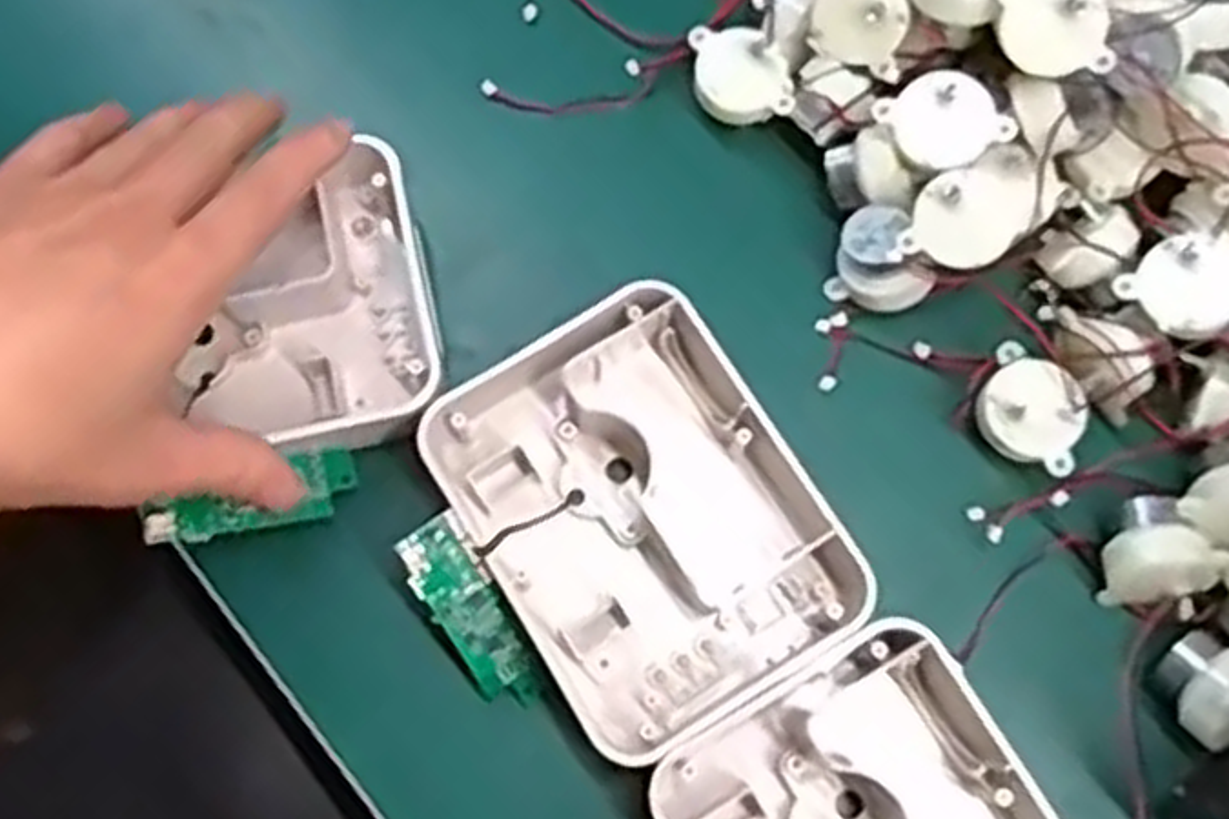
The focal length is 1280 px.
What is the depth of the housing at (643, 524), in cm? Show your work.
Opposite edges: (528, 346), (756, 693)
Physical span: about 13.5 cm
Apparent span = sqrt((756 - 528)^2 + (693 - 346)^2) = 415 px
Depth = focal length * physical span / apparent span = 1280 * 13.5 / 415 = 41.6 cm
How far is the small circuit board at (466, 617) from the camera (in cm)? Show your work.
Opposite edges: (421, 526), (526, 700)
Physical span: about 6.5 cm
Apparent span = sqrt((526 - 421)^2 + (700 - 526)^2) = 203 px
Depth = focal length * physical span / apparent span = 1280 * 6.5 / 203 = 41.0 cm
